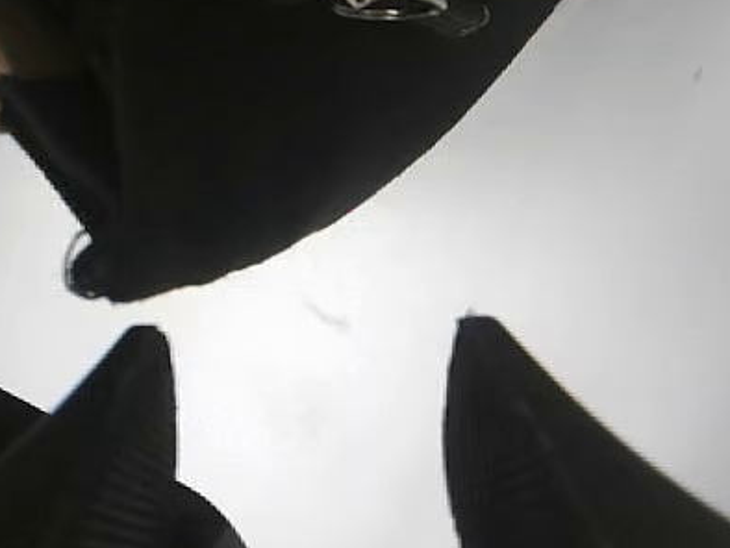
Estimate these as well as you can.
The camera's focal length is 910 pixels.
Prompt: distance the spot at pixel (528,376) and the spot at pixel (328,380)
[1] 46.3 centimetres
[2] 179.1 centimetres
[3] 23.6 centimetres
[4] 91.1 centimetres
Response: 3

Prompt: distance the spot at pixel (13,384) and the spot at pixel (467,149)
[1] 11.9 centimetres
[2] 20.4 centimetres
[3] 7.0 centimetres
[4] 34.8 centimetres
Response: 2

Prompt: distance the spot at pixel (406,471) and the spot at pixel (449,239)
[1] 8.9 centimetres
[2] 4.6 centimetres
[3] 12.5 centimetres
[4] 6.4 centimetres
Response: 1

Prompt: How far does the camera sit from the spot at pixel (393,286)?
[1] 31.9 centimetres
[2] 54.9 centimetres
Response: 1

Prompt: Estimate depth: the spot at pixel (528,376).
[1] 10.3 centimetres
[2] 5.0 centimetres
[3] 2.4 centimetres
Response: 1

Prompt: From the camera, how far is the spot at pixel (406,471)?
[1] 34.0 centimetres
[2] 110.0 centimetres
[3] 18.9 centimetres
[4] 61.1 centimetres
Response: 1

